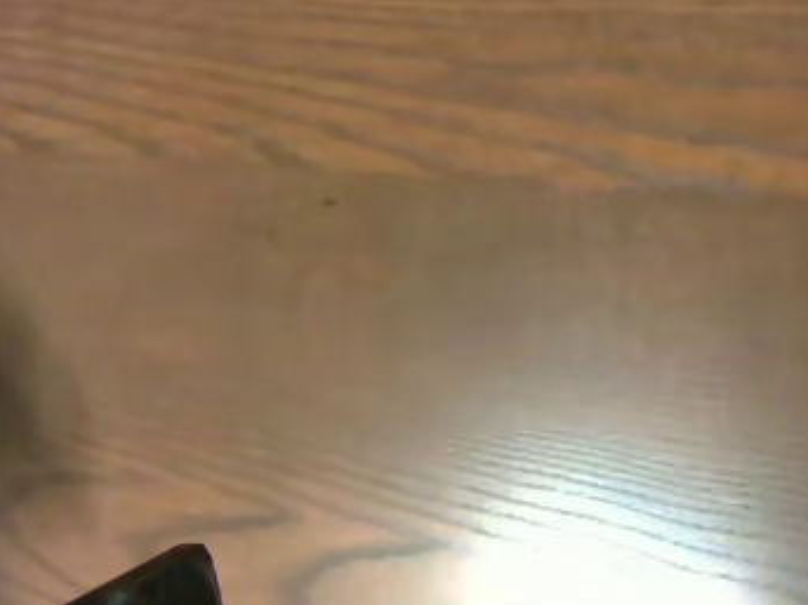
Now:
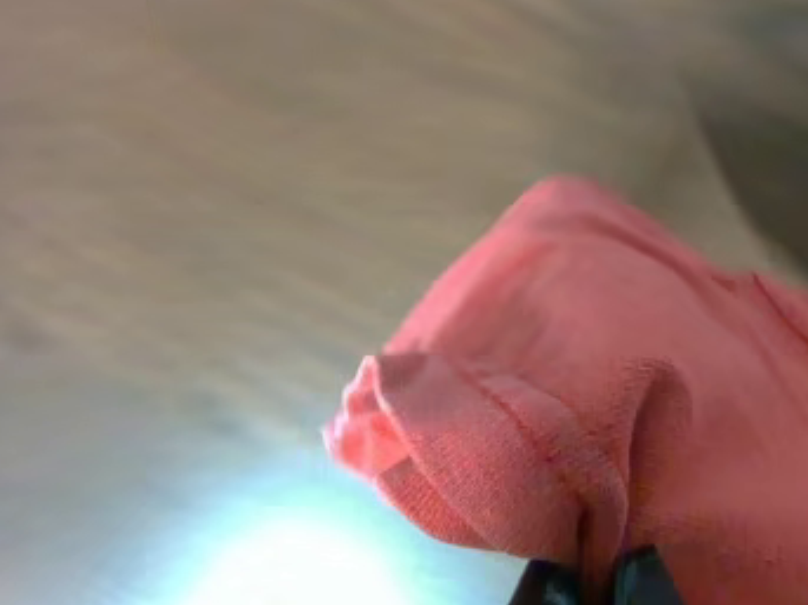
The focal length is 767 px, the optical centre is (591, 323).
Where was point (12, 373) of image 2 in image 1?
[149, 169]
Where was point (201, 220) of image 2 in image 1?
[235, 5]
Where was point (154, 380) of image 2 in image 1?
[236, 138]
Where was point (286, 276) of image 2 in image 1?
[302, 22]
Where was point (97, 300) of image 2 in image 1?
[186, 94]
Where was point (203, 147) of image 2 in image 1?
out of view
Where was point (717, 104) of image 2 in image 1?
out of view
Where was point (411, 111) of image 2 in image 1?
out of view
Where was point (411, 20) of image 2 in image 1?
out of view
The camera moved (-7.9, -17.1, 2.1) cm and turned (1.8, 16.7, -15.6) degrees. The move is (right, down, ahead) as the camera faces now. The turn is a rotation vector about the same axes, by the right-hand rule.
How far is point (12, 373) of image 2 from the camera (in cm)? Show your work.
In image 1: (149, 169)
Lens distortion: small
Corrected for the turn = (149, 169) rotated by (-1.8, -16.7, 15.6) degrees = (-135, -15)
Shift in y = -15 − 373 = -388 px
Pixels from centre = -15 − 323 = -338 px
Depth = (focal length × move down − pixels from centre × move ahead) / shift = (767 × (-17.1) − (-338) × 2.1) / (-388) = (-13115.7 − (-709.8)) / (-388) = -12405.9 / (-388) = 32.0 cm
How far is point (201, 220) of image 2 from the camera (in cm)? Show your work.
In image 1: (235, 5)
Lens distortion: small
Corrected for the turn = (235, 5) rotated by (-1.8, -16.7, 15.6) degrees = (47, -154)
Shift in y = -154 − 220 = -374 px
Pixels from centre = -154 − 323 = -477 px
Depth = (focal length × move down − pixels from centre × move ahead) / shift = (767 × (-17.1) − (-477) × 2.1) / (-374) = (-13115.7 − (-1001.7)) / (-374) = -12114 / (-374) = 32.4 cm
